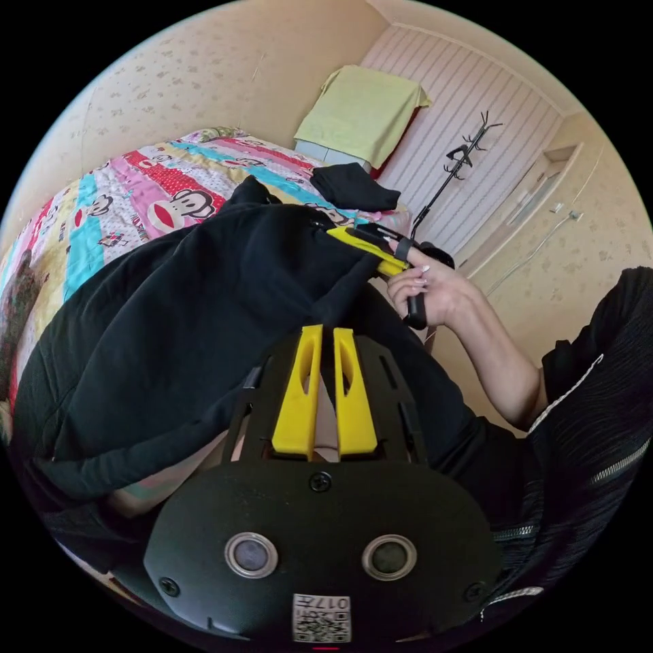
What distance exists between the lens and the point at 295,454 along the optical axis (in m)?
0.060

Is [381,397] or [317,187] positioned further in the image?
[317,187]

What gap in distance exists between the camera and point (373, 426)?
0.222ft

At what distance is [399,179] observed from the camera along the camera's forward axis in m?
1.861

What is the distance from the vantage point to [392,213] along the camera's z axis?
2.395ft

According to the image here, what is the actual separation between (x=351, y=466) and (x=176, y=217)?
56.9cm

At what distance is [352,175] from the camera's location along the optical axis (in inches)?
25.66

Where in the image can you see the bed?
(129, 197)

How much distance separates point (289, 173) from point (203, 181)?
1.351 feet

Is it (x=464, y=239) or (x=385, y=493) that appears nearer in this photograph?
(x=385, y=493)

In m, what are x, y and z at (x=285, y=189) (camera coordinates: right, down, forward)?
(-0.156, -0.525, 0.574)

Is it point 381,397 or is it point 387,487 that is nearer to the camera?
point 387,487

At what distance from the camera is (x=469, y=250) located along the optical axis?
76.26 inches

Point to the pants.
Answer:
[204, 320]

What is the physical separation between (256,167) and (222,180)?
0.918 ft

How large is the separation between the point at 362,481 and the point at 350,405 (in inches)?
1.28

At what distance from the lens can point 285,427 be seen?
67 mm

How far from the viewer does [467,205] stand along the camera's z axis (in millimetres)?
1623

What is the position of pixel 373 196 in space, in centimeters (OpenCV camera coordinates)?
(17.9, -54.1, 63.2)
